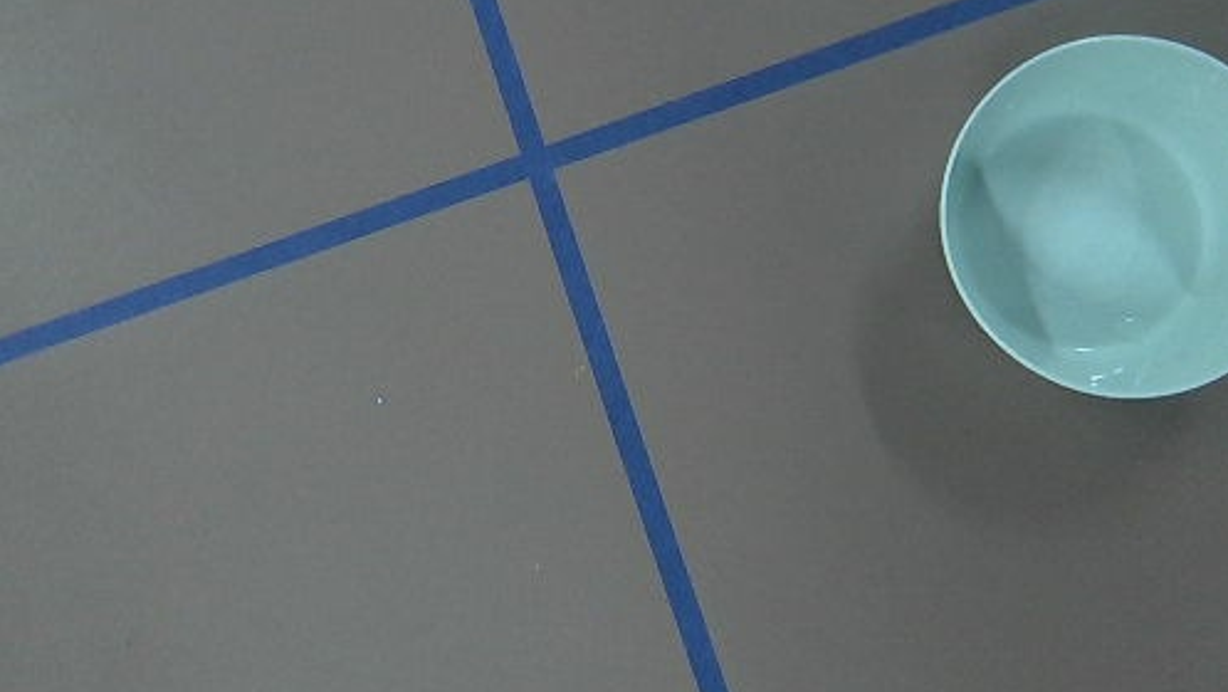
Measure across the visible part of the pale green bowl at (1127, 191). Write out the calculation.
True size ≈ 12.5 cm
Opposite edges: (1127, 35), (1127, 396)
Size in the image = 396 − 35 = 361 px
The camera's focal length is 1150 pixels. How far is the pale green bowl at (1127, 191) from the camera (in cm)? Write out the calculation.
Depth = focal length × true size / size in the image = 1150 × 12.5 / 361 = 39.8 cm
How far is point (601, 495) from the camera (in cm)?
43.7
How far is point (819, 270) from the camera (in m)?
0.436
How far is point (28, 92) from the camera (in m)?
0.466
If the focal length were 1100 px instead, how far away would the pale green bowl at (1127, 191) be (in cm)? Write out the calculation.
Depth = focal length × true size / size in the image = 1100 × 12.5 / 361 = 38.1 cm
